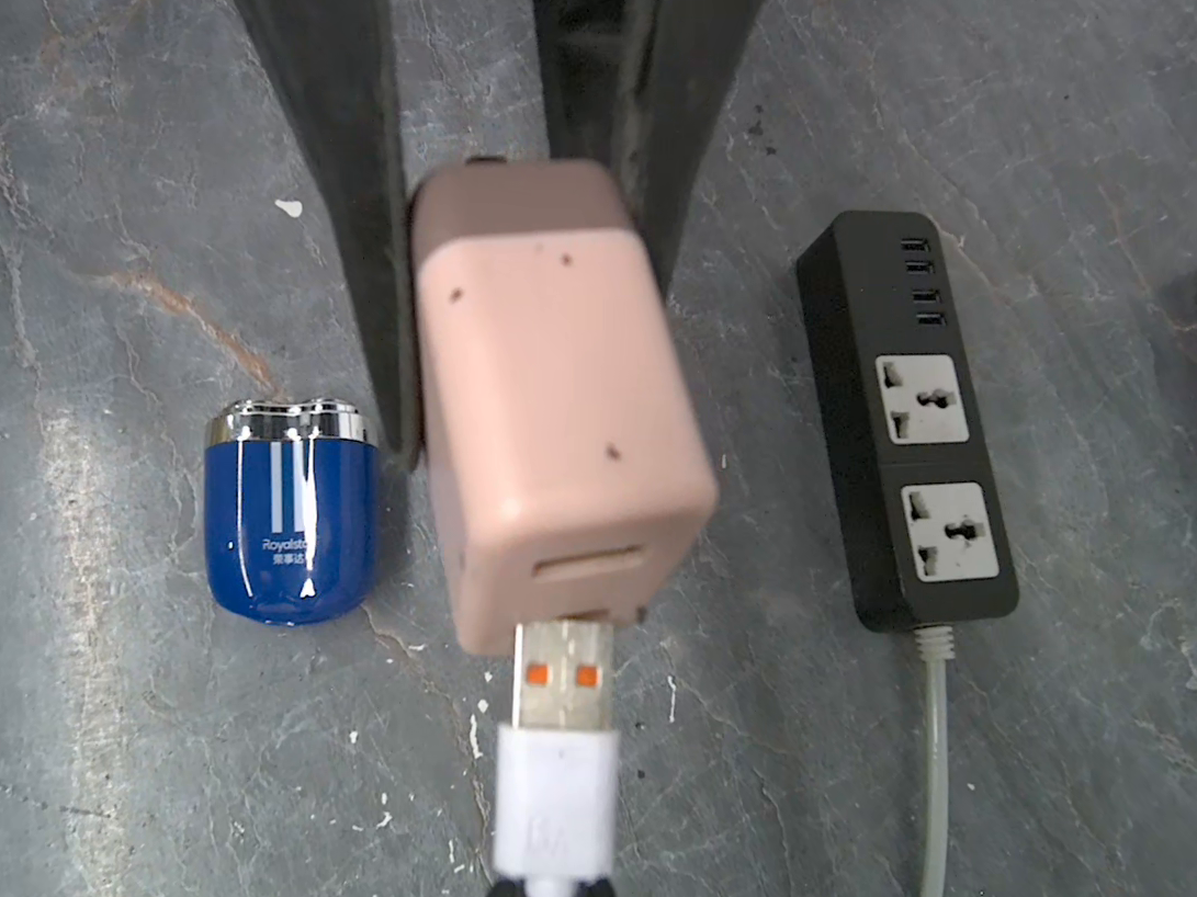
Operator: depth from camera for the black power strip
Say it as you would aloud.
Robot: twenty-seven centimetres
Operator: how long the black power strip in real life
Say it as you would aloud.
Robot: sixteen centimetres
